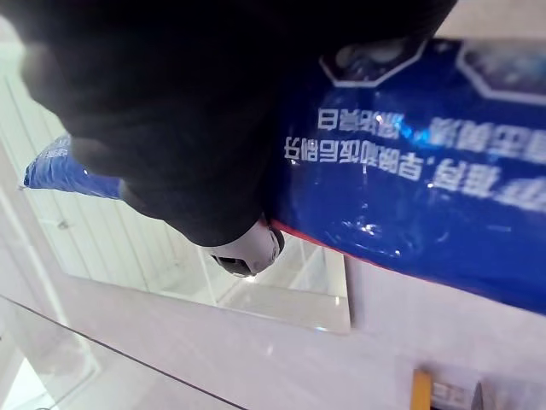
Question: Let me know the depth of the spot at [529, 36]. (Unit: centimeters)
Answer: 13.0 centimeters

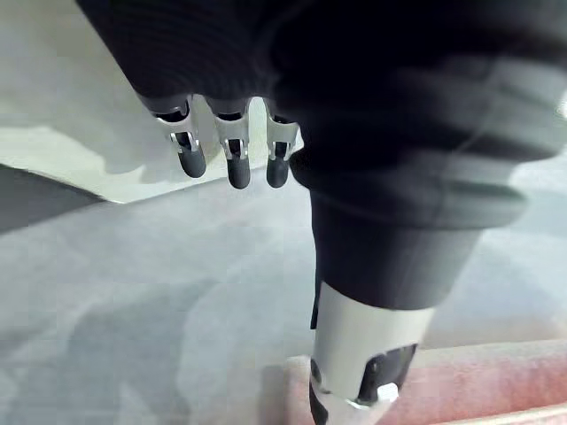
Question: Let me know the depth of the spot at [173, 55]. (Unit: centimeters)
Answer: 6.4 centimeters

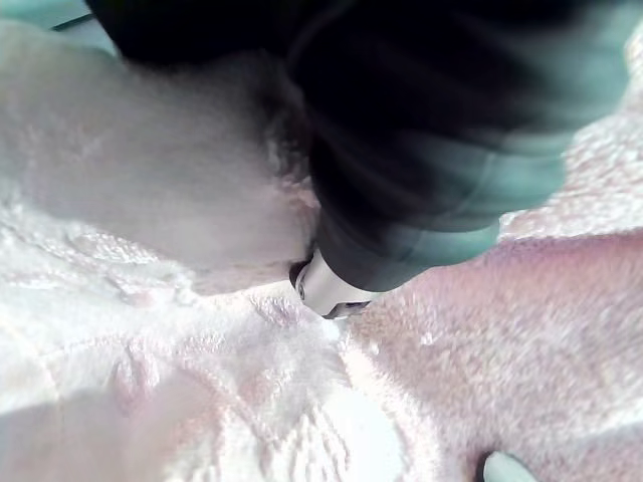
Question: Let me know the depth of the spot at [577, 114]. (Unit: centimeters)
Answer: 6.1 centimeters

